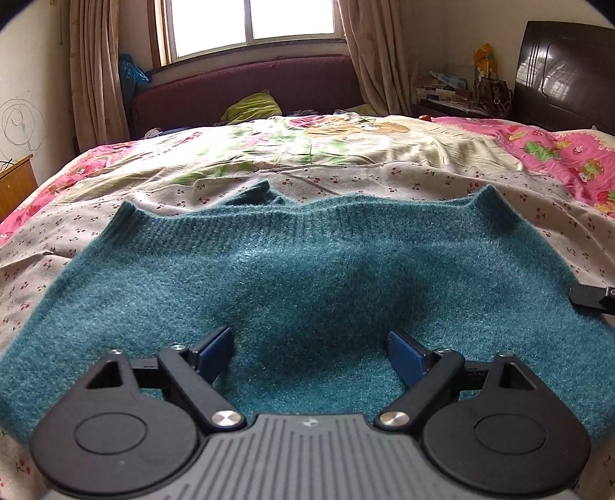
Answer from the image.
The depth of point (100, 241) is 21.2 cm.
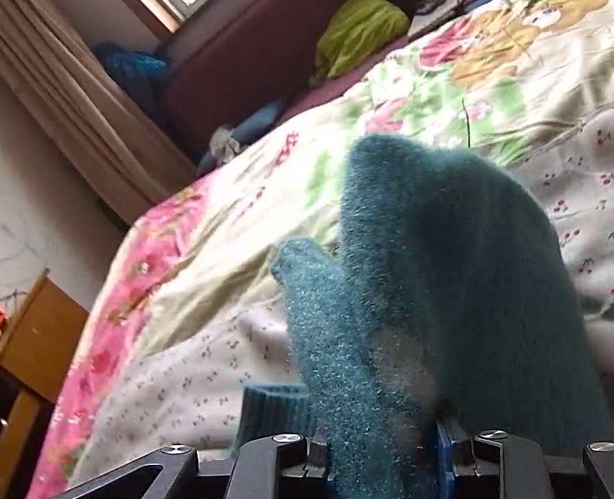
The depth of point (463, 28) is 83.6 cm.
